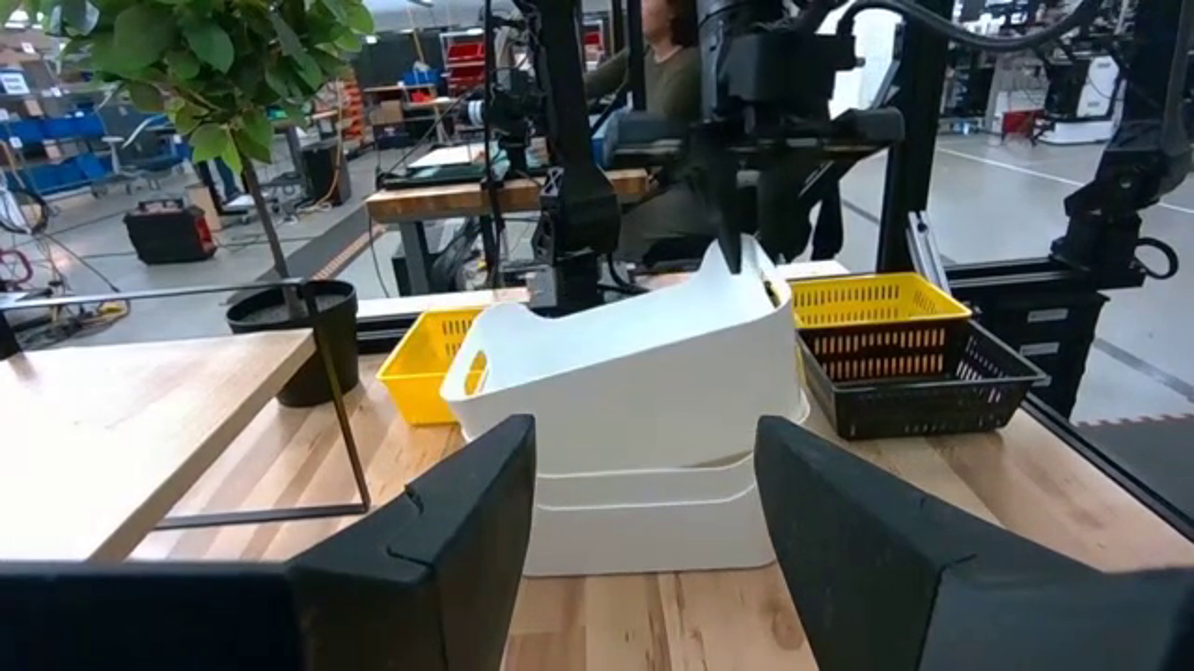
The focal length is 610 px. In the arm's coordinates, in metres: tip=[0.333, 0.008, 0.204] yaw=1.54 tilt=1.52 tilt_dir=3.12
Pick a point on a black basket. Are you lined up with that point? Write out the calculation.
Black basket: pixel (946, 384)
Spot straight below the gripper: below the image
Gap right in the image ≈ 0.228 m
Gap up in the image ≈ 0.302 m
Image right, in the arm's axes = (cos(yaw), sin(yaw)) = (cos(1.54), sin(1.54)) = (0.031, 1.000)
Image up, in the arm's axes = (-sin(yaw), cos(yaw)) = (-1.000, 0.031)
Move = gap right * image right + gap up * image up = 0.228 * (0.031, 1.000) + 0.302 * (-1.000, 0.031) = (-0.295, 0.237) m
Target = tip + move = (0.333, 0.008) + (-0.295, 0.237) = (0.038, 0.245) m
Distance to move = sqrt((-0.295)^2 + 0.237^2) = 0.378 m
Lined up (within 0.02 m)? 0.378 >= 0.02, so no
